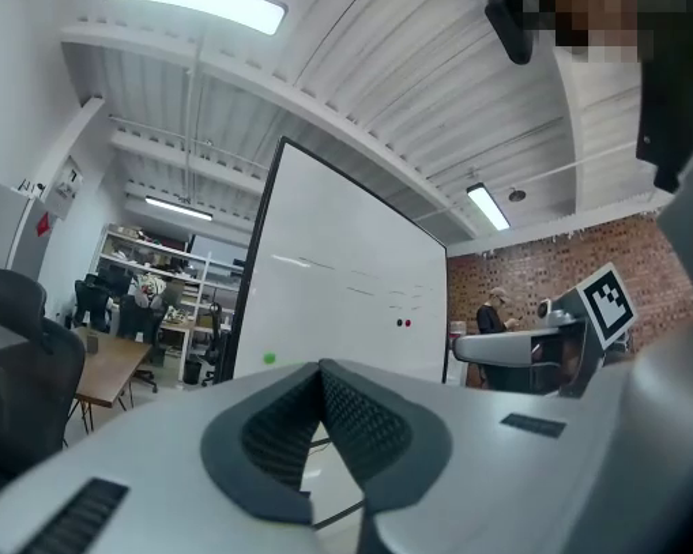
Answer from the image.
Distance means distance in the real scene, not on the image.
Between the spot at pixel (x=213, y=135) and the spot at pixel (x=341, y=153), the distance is 164 centimetres.
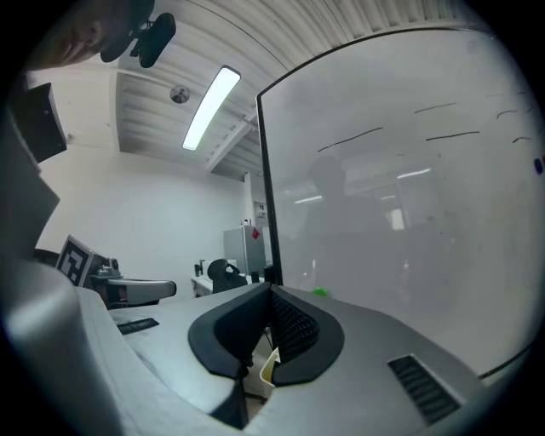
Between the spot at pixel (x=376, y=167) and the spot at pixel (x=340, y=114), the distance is 14 centimetres.
